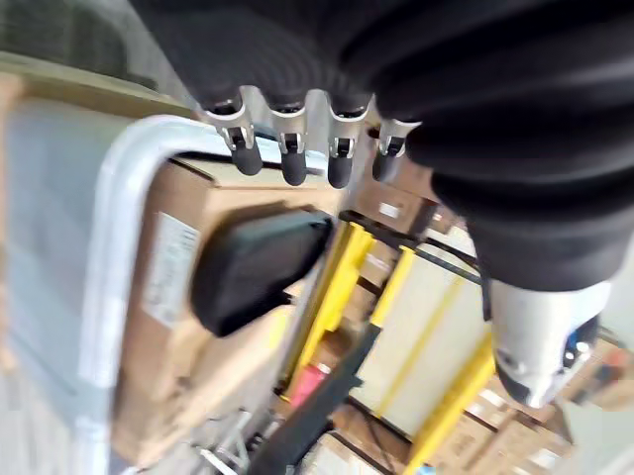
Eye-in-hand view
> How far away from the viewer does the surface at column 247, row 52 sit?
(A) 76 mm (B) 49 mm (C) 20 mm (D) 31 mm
(A) 76 mm
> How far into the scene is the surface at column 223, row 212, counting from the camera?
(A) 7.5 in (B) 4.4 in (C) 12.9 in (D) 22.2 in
(C) 12.9 in
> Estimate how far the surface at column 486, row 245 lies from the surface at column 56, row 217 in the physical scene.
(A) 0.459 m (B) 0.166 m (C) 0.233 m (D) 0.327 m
(A) 0.459 m
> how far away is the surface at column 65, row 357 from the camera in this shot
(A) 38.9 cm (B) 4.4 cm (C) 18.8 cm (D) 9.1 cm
(A) 38.9 cm
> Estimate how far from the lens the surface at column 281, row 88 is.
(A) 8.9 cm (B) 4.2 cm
(A) 8.9 cm
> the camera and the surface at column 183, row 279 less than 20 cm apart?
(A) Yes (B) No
(B) No
